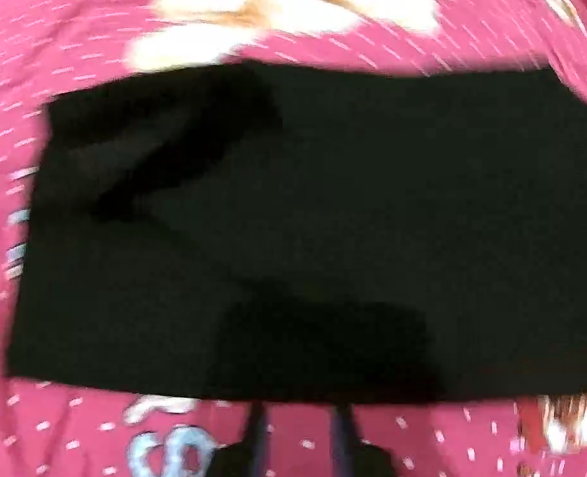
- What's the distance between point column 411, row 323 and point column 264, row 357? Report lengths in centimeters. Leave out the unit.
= 6.5
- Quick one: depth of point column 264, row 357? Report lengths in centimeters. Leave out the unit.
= 14.9
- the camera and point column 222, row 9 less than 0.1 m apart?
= No
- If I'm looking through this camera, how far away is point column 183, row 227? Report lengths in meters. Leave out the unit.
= 0.162
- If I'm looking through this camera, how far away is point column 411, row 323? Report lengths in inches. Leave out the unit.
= 6.3
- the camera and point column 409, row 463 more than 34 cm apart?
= No
